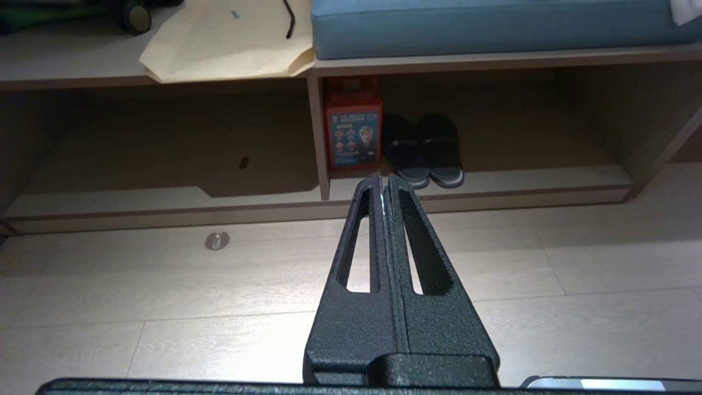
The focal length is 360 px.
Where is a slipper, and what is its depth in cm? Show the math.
Location: (437, 128)
Edges: (424, 155), (458, 146)
Apparent span = √((458 - 424)² + (155 - 146)²) = 35 px
Real span ≈ 9.8 cm
Distance from the camera = focal length × real span / apparent span = 360 × 9.8 / 35 = 100.8 cm
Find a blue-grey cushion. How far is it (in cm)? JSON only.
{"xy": [364, 28], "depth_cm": 60.6}
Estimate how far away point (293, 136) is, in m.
1.035
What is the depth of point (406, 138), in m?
0.965
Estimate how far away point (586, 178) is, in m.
0.912
